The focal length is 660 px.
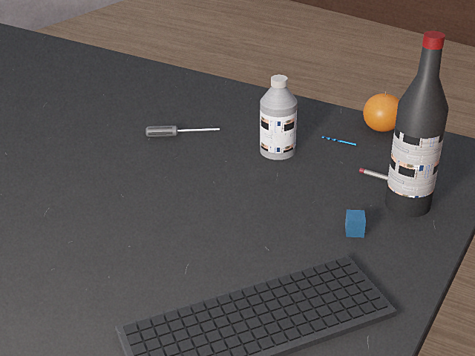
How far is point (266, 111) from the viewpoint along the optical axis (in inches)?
46.77

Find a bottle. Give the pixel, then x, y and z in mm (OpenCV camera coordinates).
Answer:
(418, 135), at (276, -65, 995)

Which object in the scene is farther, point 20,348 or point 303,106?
point 303,106

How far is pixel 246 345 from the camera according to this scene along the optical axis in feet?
2.74

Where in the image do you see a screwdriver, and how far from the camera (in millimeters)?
[169, 130], 1299 millimeters

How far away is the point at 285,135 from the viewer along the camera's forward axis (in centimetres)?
120.6

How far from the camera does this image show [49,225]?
1.08 m

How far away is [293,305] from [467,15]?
115.92 inches

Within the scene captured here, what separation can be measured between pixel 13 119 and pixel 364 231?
31.00 inches

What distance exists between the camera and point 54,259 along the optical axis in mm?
1006

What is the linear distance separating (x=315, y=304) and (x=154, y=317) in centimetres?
21.9

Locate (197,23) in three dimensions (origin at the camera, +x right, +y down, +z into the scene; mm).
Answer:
(-236, -903, 3821)

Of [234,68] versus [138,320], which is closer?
[138,320]

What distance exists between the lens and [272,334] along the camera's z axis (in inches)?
33.54

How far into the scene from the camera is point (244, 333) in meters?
0.85

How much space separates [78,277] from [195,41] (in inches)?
108.77

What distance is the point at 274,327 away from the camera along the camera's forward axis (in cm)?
85.9

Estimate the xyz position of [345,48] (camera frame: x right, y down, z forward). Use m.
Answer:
(0.573, -0.687, 3.473)

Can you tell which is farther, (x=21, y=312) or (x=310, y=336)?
(x=21, y=312)
